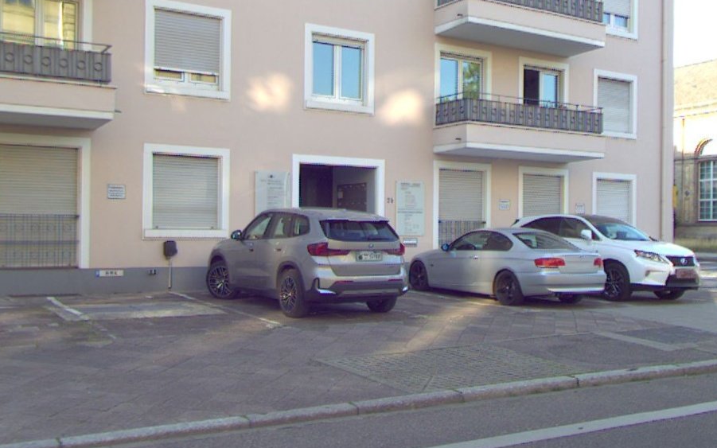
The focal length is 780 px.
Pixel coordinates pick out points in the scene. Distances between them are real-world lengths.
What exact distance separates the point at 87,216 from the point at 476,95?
8710 mm

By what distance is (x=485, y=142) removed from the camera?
17.7 meters

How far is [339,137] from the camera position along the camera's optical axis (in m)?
17.0

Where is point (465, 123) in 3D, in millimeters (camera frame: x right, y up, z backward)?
(2352, 2127, -17346)

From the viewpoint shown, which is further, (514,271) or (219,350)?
(514,271)

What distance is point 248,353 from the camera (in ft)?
28.8

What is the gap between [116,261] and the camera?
47.0ft

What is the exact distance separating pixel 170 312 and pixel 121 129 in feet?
15.3

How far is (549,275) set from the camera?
13675 mm

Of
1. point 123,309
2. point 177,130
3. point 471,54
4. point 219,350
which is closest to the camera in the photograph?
point 219,350

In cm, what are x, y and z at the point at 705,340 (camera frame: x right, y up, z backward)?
(454, -147, -1040)

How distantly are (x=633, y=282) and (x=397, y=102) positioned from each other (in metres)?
6.32

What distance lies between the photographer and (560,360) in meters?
8.66

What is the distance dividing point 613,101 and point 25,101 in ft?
51.2

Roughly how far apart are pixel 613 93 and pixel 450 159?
6.17m

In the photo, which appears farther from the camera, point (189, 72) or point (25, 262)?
point (189, 72)

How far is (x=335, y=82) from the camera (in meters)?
17.1

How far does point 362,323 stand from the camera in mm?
10808

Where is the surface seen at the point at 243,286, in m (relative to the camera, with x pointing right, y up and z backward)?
(-2.17, -1.14, -14.63)

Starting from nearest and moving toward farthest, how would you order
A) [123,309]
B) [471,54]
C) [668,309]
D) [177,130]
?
[123,309]
[668,309]
[177,130]
[471,54]

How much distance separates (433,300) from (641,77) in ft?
40.3

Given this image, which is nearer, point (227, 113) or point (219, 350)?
point (219, 350)

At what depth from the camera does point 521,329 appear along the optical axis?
10.8 metres
